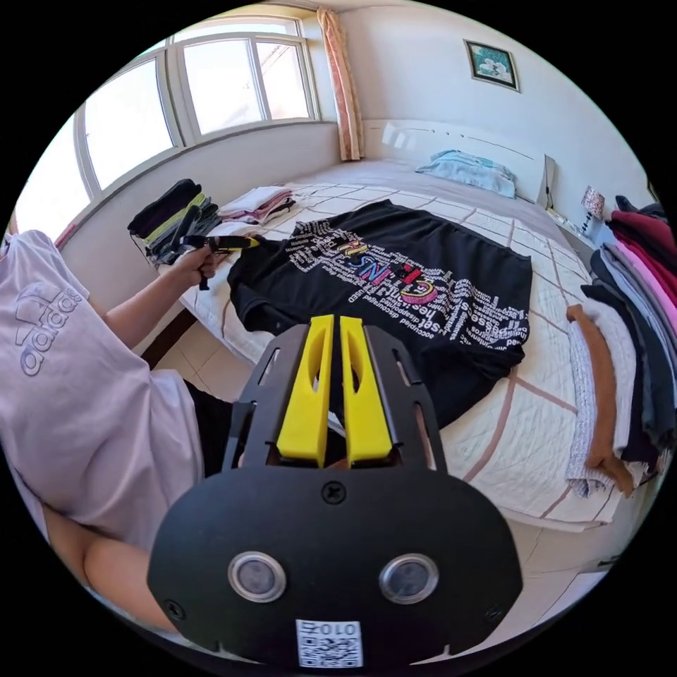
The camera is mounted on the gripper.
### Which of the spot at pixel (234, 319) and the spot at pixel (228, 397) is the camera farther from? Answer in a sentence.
The farther one is the spot at pixel (228, 397).

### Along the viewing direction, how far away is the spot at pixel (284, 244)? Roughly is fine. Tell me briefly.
Approximately 50 cm.

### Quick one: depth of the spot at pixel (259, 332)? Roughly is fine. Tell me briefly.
Maybe 39 cm.

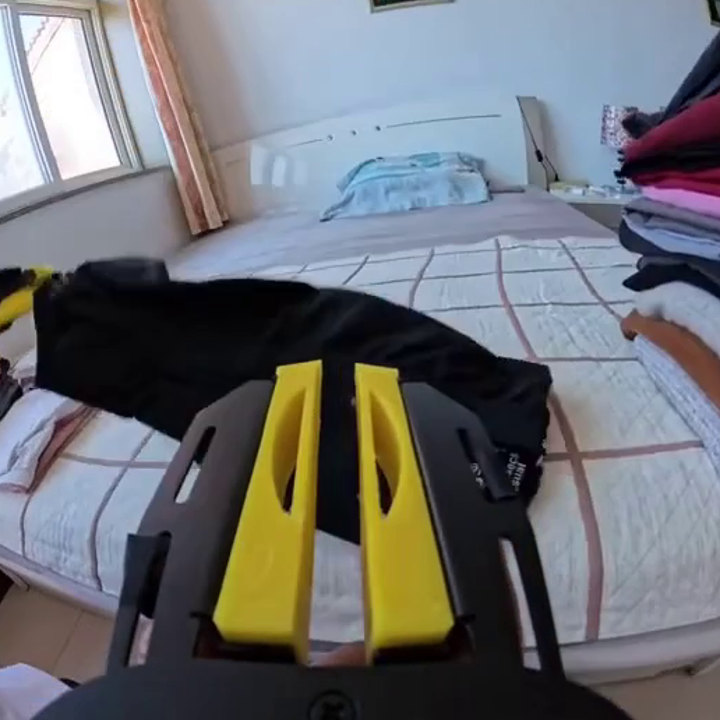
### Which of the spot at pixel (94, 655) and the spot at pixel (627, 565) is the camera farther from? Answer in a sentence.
The farther one is the spot at pixel (94, 655).

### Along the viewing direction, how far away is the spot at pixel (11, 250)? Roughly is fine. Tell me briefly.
Approximately 120 cm.

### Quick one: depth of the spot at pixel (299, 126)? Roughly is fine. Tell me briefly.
Maybe 227 cm.

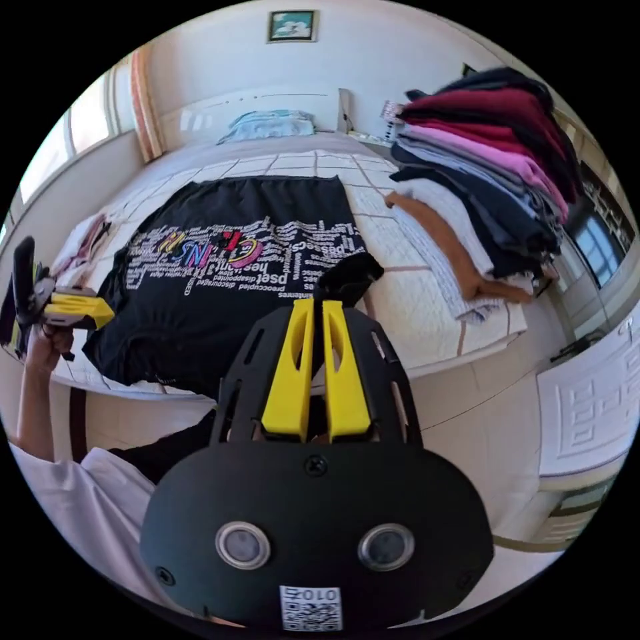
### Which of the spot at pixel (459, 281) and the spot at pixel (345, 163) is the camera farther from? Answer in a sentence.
The farther one is the spot at pixel (345, 163).

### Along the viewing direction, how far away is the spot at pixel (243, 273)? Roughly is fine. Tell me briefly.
Approximately 31 cm.

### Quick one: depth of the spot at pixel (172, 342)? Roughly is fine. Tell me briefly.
Maybe 25 cm.

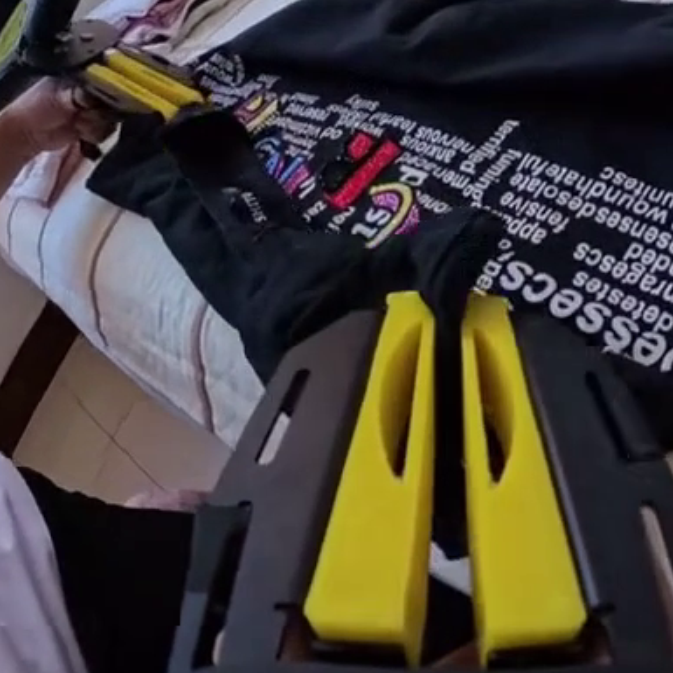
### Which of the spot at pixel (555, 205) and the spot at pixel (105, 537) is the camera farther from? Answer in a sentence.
The farther one is the spot at pixel (105, 537).

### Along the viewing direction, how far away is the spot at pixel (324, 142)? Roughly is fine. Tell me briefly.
Approximately 36 cm.

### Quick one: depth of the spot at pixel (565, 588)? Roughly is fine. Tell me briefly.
Maybe 6 cm.

